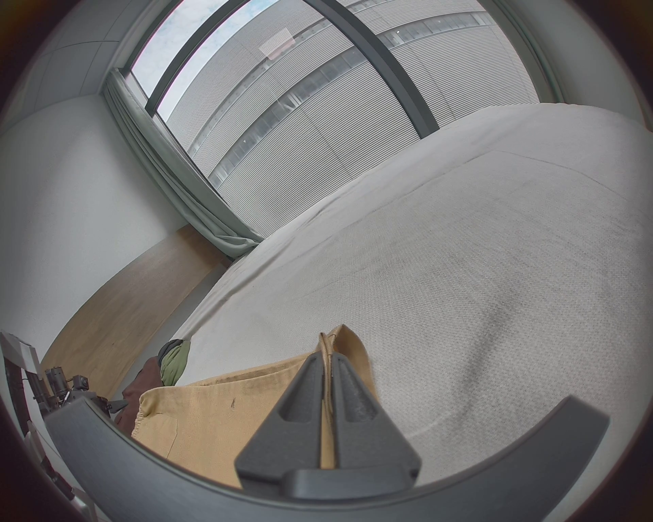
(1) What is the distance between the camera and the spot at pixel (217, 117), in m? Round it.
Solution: 0.85 metres
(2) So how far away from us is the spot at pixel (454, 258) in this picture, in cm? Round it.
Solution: 12 centimetres
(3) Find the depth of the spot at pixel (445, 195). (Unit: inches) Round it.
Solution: 8 inches
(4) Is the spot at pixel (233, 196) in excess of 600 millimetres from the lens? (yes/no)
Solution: yes
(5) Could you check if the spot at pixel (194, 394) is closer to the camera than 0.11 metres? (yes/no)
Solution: no
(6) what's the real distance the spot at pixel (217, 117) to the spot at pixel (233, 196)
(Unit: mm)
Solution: 577 millimetres
